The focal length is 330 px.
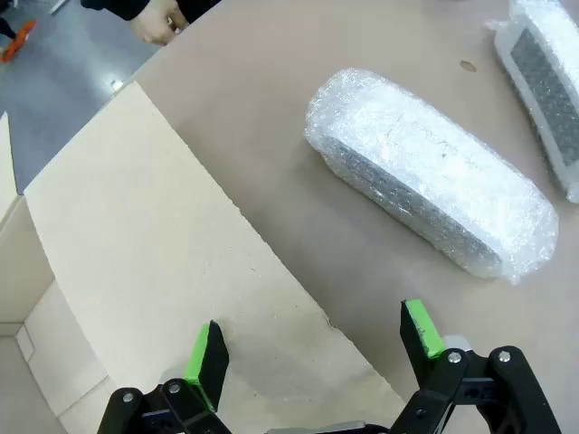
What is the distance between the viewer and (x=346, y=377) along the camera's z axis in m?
0.132

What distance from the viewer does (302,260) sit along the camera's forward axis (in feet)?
0.820

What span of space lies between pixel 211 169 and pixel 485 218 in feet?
0.702

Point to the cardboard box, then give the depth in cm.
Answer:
[136, 244], 15.9 cm

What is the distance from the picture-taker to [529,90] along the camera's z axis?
8.00 inches

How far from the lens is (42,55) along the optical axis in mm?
1525

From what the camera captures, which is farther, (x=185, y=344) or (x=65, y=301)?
(x=65, y=301)

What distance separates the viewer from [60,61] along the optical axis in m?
1.463

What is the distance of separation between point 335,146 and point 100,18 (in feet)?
6.744

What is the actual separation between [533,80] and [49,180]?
1.210 ft

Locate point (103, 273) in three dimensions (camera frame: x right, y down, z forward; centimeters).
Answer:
(-10.4, 3.0, 16.1)

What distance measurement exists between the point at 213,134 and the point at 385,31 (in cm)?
18.6

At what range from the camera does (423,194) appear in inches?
6.53

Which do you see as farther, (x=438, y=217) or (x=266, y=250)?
(x=438, y=217)

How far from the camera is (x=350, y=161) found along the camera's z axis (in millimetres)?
190

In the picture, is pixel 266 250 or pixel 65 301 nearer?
pixel 266 250

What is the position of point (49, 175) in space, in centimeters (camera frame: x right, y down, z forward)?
(-16.3, -3.0, 17.9)

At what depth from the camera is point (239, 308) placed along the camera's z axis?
0.474ft
